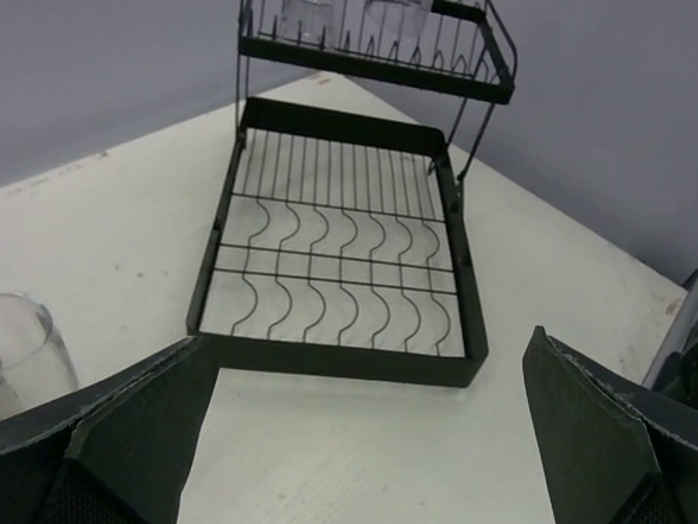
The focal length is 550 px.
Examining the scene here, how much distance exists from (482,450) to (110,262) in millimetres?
439

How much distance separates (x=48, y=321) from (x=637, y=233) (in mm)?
791

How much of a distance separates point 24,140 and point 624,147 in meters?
0.792

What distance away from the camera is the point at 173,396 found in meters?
0.122

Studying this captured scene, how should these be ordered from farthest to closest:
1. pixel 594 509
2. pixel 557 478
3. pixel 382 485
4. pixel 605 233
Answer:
pixel 605 233 → pixel 382 485 → pixel 557 478 → pixel 594 509

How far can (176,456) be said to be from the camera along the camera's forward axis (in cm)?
12.4

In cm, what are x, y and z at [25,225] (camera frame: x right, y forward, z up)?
(-35.4, 62.5, 4.0)

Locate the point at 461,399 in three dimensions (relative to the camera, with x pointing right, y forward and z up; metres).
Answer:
(0.118, 0.556, -0.144)

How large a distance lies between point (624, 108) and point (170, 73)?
2.096ft

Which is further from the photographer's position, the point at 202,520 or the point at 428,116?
the point at 428,116

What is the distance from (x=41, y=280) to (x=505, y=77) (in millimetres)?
512

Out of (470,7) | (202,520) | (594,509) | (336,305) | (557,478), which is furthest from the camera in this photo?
(470,7)

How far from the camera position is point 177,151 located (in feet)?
2.485

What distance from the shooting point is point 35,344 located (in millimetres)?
329

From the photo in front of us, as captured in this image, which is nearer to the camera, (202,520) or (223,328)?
(202,520)

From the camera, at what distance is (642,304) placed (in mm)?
703

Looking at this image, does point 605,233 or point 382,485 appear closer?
point 382,485

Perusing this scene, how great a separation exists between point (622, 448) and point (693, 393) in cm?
49.1

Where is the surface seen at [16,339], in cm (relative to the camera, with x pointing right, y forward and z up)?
(-18.9, 32.1, -4.4)

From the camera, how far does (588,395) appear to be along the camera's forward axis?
0.101 metres

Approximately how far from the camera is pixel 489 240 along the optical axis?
0.740 metres

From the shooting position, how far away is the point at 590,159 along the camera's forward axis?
803 mm

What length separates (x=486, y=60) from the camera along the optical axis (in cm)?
67.6
